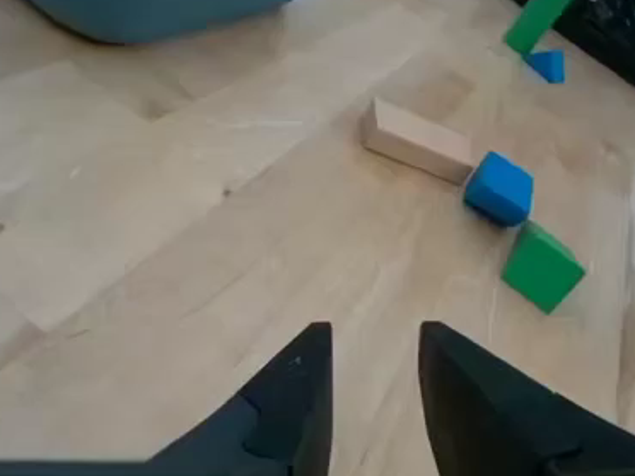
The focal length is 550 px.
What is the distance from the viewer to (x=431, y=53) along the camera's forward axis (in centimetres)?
42.1

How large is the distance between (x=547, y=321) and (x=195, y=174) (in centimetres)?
17.4

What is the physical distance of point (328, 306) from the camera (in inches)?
8.09

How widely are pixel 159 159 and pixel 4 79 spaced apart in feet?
0.215

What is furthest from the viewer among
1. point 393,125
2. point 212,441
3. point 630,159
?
point 630,159

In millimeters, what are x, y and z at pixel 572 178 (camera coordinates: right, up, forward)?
(176, 41, 381)

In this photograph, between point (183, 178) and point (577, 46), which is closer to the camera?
point (183, 178)

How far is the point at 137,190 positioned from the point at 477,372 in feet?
0.516

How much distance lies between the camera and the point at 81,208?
0.617 ft

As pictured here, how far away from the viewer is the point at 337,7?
40.2 centimetres

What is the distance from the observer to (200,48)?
0.947 feet

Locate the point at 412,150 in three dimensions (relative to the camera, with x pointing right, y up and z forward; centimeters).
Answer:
(5.0, 4.5, 29.1)

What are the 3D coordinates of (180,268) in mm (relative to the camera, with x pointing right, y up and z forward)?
(-47, -11, 188)

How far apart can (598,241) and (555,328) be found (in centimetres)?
10.6

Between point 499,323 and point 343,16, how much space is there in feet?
0.841

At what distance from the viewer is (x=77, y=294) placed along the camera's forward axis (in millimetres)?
166

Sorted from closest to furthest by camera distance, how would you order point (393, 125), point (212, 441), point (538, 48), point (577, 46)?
point (212, 441), point (393, 125), point (538, 48), point (577, 46)

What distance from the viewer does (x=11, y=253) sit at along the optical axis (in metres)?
0.166

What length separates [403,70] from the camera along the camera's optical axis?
14.93 inches

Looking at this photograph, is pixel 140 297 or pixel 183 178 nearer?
pixel 140 297

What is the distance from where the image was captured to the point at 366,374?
19.2cm

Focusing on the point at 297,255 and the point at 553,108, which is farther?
the point at 553,108

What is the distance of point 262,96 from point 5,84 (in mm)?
116
